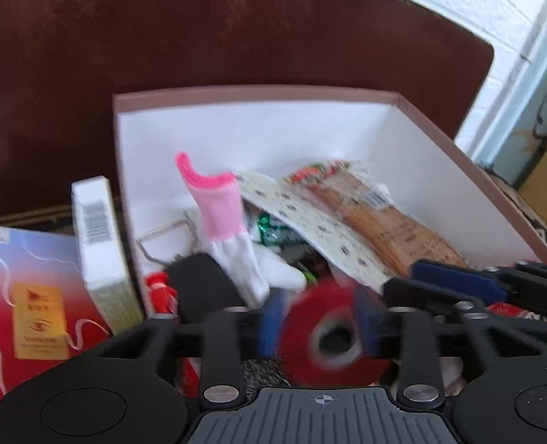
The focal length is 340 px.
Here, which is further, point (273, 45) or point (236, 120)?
point (236, 120)

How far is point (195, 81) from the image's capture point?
258 millimetres

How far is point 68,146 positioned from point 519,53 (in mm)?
765

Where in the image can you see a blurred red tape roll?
[330,337]

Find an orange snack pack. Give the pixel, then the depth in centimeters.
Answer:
(380,219), 30.5 centimeters

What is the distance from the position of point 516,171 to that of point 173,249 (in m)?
1.125

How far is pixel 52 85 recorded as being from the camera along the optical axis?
0.200 metres

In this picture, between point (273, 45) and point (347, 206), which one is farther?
point (347, 206)

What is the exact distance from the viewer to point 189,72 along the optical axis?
250 millimetres

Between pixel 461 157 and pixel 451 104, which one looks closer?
pixel 461 157

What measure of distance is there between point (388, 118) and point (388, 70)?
57 millimetres

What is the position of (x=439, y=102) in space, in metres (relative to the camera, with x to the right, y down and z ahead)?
(0.227, -0.168, 0.412)

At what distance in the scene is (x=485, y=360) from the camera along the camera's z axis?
0.061 meters

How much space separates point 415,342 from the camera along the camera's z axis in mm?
80

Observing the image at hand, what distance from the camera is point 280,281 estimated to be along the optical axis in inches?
10.24

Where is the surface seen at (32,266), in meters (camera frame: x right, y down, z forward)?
(-0.169, 0.031, 0.191)

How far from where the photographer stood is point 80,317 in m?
0.197

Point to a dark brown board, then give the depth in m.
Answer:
[217, 32], 0.234 m

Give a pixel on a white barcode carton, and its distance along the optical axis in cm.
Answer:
(98, 241), 14.4 cm

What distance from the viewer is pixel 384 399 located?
0.054 meters

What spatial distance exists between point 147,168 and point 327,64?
192 millimetres

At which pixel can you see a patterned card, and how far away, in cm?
(308,223), 28.7 cm

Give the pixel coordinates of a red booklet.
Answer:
[30, 301]
